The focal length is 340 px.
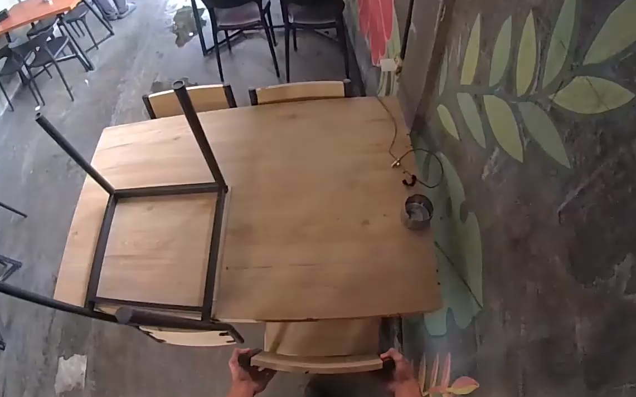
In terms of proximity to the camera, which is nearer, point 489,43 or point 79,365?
point 489,43

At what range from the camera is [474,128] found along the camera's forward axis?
76.8cm

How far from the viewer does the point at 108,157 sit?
1.033 m

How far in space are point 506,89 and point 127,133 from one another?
1.207m

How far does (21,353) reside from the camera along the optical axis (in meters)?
1.288

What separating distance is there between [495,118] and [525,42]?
0.635ft

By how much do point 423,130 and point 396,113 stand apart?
11.1 cm

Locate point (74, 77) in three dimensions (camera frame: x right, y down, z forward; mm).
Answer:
(-2200, -1148, 2436)

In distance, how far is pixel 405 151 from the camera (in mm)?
997

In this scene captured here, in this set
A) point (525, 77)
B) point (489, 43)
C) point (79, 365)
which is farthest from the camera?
point (79, 365)

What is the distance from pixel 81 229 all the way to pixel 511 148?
1174mm

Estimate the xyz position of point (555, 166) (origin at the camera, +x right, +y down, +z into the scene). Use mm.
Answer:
(405, -50, 473)

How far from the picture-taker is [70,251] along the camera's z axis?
0.843 metres

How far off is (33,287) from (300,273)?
5.848 feet

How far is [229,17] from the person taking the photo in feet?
6.490

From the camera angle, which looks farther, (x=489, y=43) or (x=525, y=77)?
(x=489, y=43)

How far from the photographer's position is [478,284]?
0.760 meters

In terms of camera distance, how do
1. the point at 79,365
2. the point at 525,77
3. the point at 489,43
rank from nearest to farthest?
1. the point at 525,77
2. the point at 489,43
3. the point at 79,365

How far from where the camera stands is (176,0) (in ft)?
10.538

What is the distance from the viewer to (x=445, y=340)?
3.091 feet

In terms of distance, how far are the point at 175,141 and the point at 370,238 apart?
71.3 centimetres

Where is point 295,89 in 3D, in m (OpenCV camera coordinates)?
(-0.071, -0.376, 1.141)
